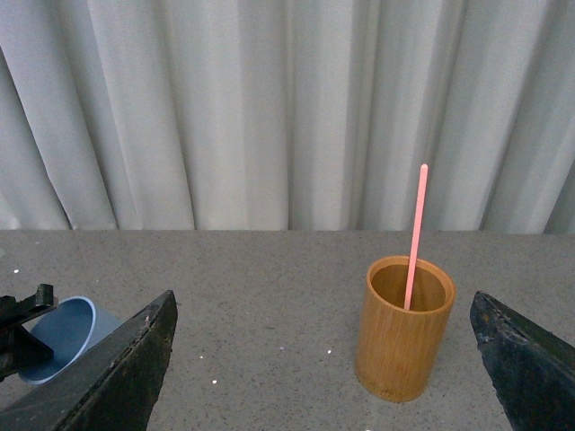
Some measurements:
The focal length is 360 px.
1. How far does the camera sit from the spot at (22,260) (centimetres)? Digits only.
57.6
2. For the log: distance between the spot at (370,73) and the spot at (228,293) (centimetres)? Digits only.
40.8
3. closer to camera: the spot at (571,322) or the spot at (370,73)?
spot at (571,322)
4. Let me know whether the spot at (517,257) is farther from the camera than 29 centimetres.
yes
